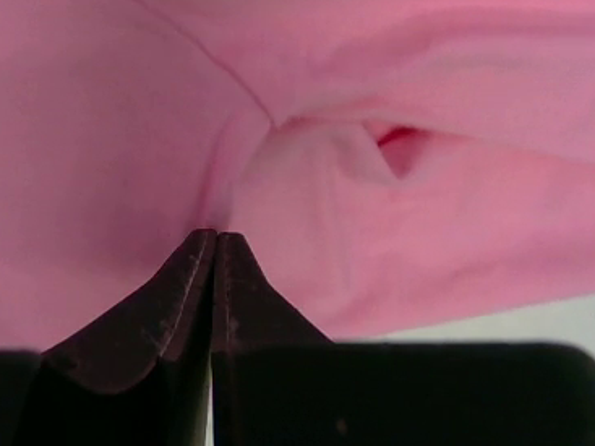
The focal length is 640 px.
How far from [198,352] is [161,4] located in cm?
9.3

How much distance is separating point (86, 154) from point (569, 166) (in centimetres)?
16.9

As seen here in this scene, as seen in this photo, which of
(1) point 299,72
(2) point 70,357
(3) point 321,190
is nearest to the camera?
(2) point 70,357

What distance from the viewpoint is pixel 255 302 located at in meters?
0.099

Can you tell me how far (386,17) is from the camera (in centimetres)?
17.0

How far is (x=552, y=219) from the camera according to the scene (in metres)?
0.240

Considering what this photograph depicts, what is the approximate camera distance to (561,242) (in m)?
0.244

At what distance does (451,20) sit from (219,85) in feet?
0.224

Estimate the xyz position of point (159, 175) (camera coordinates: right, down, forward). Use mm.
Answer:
(-38, -13, 170)

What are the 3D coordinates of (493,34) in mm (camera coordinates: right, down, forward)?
(56, -54, 184)

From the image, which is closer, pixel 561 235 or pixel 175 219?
pixel 175 219

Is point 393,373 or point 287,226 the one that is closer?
point 393,373

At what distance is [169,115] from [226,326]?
0.286 feet

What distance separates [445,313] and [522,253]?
3.6 cm

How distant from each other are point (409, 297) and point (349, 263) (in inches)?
1.22

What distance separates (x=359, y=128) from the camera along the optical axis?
0.623ft

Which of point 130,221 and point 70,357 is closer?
point 70,357

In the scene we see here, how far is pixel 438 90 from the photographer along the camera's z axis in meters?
0.187

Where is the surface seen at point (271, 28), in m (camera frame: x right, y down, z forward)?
(-0.007, -0.050, 0.160)

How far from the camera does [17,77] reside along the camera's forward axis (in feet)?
0.475

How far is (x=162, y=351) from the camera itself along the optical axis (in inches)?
3.13

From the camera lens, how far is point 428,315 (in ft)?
0.775

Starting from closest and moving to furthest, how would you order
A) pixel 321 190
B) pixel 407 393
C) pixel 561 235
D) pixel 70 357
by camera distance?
pixel 407 393 → pixel 70 357 → pixel 321 190 → pixel 561 235
